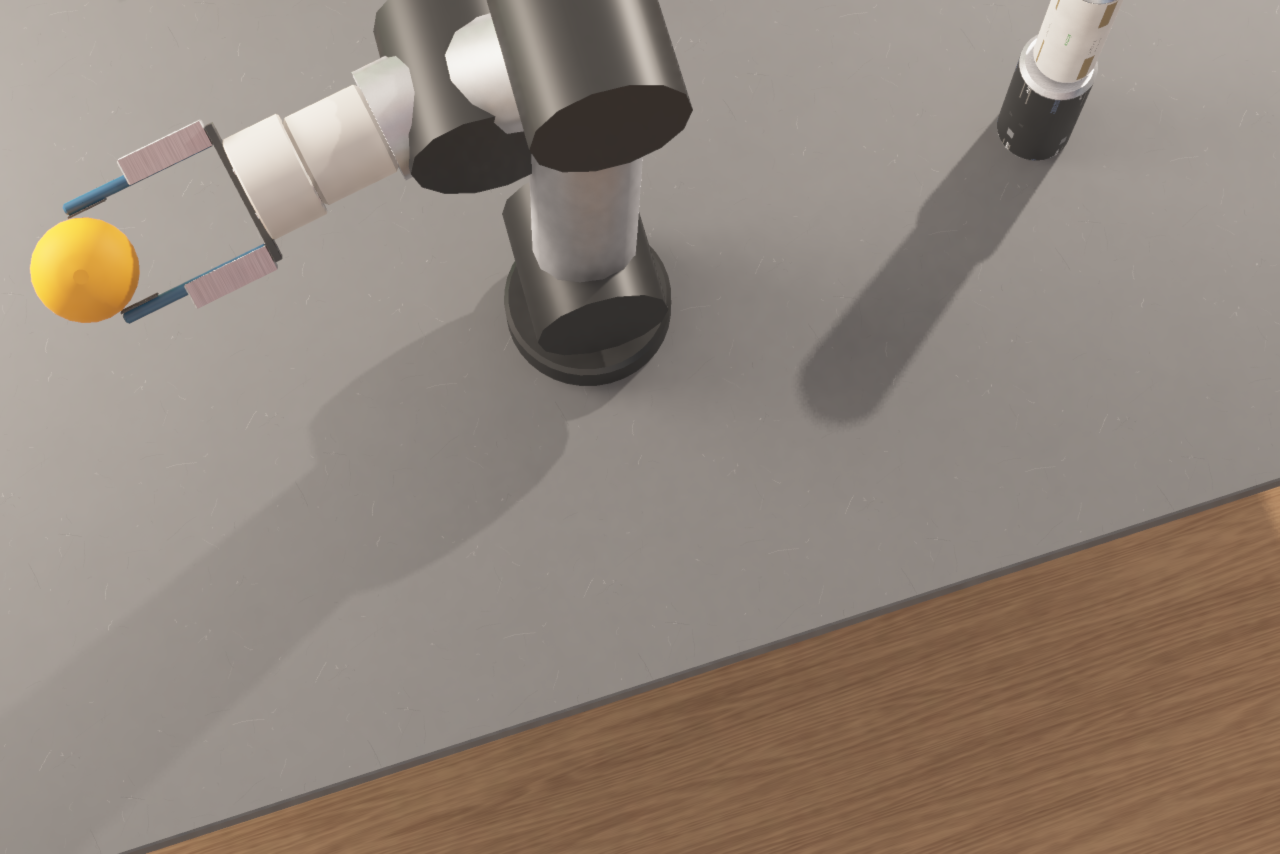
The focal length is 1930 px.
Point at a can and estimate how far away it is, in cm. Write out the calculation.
Pixel: (1040, 109)
Edge pixels: (1009, 87), (1078, 117)
Size in pixels = √((1078 − 1009)² + (117 − 87)²) = 75 px
Physical size ≈ 6.5 cm
Depth = focal length × physical size / size in pixels = 1930 × 6.5 / 75 = 167.3 cm
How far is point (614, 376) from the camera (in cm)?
164.9
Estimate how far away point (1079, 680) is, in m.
2.486
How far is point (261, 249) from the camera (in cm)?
137.2
